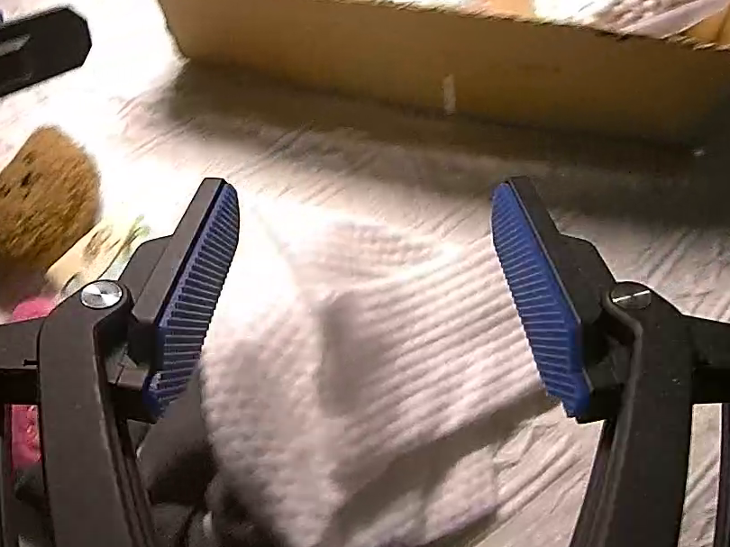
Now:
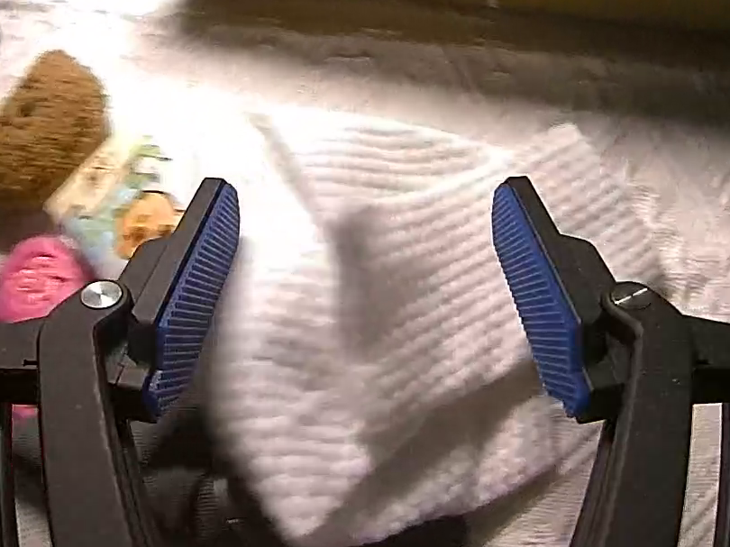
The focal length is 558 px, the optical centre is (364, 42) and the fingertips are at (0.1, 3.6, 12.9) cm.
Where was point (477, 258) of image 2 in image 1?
[430, 335]
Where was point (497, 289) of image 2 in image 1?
[447, 360]
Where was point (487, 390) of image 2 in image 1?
[437, 444]
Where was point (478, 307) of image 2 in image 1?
[430, 376]
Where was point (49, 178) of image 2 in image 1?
[47, 247]
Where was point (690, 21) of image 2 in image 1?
[629, 130]
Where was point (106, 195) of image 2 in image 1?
[102, 266]
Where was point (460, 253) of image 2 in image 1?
[417, 331]
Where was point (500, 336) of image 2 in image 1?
[449, 400]
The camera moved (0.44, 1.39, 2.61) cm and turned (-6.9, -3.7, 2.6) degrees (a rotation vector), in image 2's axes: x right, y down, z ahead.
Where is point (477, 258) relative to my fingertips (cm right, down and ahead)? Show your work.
Same point in image 1: (430, 335)
Lens distortion: too large to triangulate
Depth by eye ≈ 13.2 cm
Right of the camera ≈ 2.9 cm
Down from the camera ≈ 5.5 cm
Offset = (right, down, depth) − fingertips = (2.9, 5.5, 13.2) − (0.1, 3.6, 12.9) = (2.8, 1.9, 0.3) cm
Would the fingertips close on that exact spot? no
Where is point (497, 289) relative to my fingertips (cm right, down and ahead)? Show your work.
Same point in image 1: (447, 360)
Lens distortion: too large to triangulate
Depth by eye ≈ 12.8 cm
Right of the camera ≈ 3.4 cm
Down from the camera ≈ 6.3 cm
Offset = (right, down, depth) − fingertips = (3.4, 6.3, 12.8) − (0.1, 3.6, 12.9) = (3.3, 2.7, -0.1) cm
Would the fingertips close on that exact spot? no
